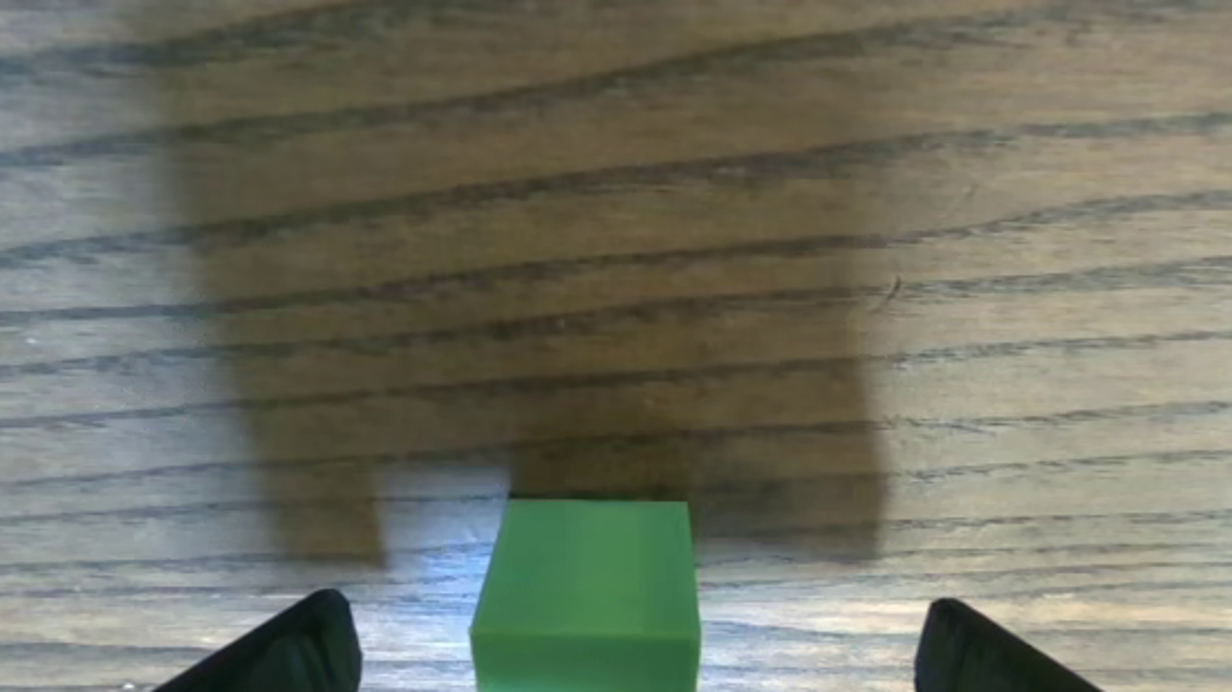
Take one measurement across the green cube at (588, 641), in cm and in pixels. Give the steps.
True span ≈ 2.6 cm
Endpoints: (471, 639), (699, 643)
Apparent span = √((699 − 471)² + (643 − 639)²) = 228 px
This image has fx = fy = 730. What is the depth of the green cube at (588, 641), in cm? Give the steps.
Depth = focal length × true span ÷ apparent span = 730 × 2.6 ÷ 228 = 8.3 cm
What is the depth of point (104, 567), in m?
0.11
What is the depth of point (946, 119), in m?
0.09
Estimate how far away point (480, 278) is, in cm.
9.3
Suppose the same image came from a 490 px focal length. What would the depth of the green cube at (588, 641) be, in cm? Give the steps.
Depth = focal length × true span ÷ apparent span = 490 × 2.6 ÷ 228 = 5.6 cm
